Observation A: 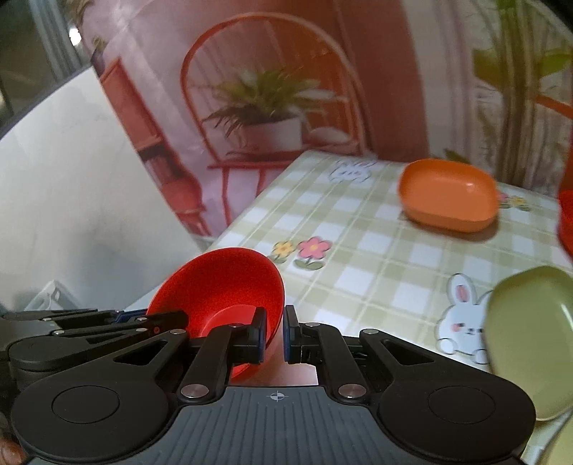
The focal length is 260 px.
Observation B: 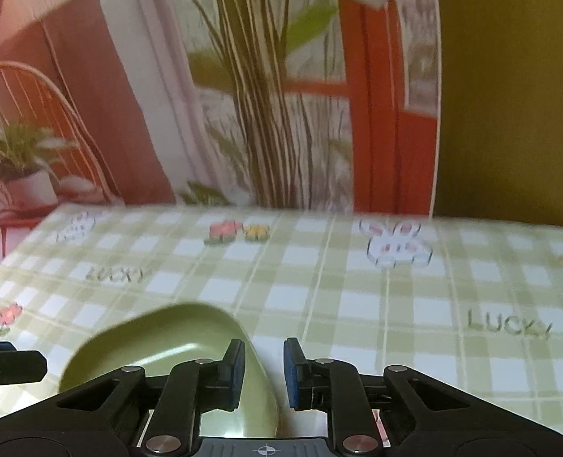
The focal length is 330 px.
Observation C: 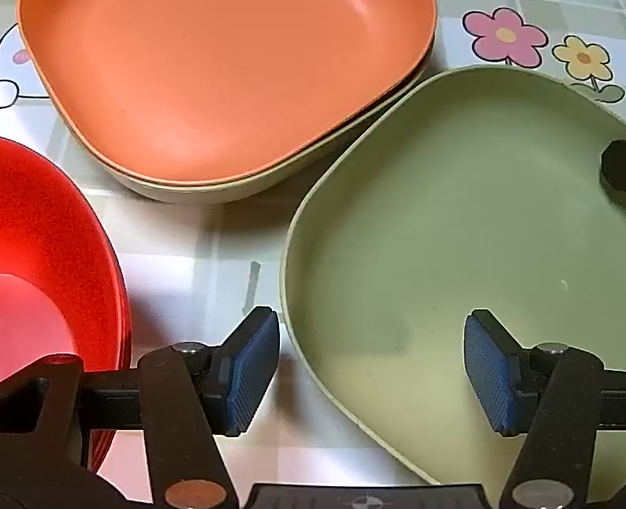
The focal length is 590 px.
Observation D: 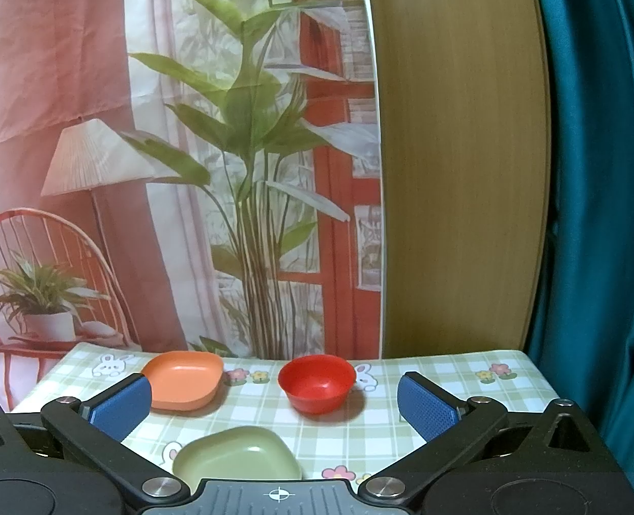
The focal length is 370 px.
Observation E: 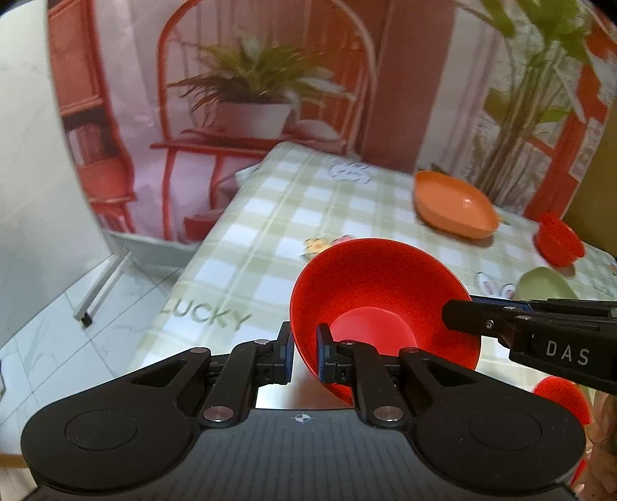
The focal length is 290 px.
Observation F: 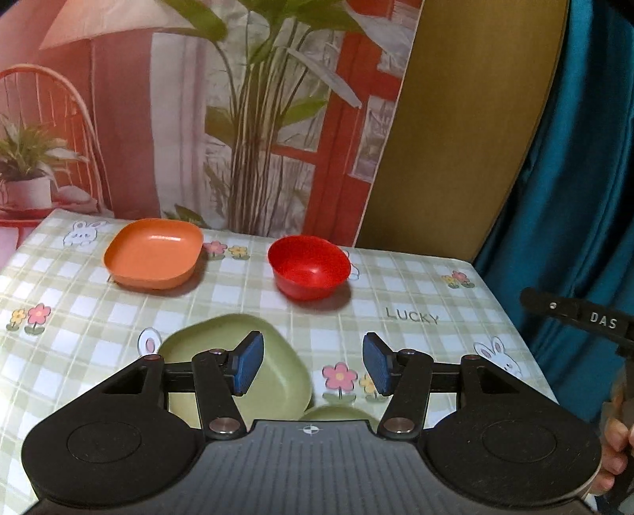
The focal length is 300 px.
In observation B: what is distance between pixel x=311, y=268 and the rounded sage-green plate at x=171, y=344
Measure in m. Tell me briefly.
Straight line: 0.159 m.
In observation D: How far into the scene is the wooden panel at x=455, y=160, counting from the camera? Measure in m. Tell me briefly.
About 0.614 m.
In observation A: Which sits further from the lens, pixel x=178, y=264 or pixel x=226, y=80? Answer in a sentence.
That's pixel x=178, y=264.
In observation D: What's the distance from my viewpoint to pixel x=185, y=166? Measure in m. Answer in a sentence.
It's about 0.596 m away.
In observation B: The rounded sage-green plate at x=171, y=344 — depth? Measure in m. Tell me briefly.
Approximately 0.244 m.
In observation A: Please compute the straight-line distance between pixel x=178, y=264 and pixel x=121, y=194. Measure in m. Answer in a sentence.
I'd say 0.451 m.
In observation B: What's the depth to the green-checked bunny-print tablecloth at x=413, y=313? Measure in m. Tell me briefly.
0.273 m or so.
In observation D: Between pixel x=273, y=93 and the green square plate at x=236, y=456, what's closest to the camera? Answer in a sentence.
It looks like the green square plate at x=236, y=456 is nearer.
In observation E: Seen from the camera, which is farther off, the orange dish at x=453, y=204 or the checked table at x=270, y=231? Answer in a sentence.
The orange dish is farther.
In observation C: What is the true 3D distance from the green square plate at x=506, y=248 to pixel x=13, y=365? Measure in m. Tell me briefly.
About 0.167 m, straight-line.
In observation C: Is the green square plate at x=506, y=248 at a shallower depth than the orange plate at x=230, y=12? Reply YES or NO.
YES
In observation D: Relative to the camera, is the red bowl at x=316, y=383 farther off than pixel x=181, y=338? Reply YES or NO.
NO
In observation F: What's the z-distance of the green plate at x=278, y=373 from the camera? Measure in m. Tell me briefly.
Estimated at 0.313 m.
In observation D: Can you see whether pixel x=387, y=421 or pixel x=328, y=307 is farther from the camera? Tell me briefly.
Probably pixel x=328, y=307.
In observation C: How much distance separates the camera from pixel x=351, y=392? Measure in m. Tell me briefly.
Maybe 0.169 m.
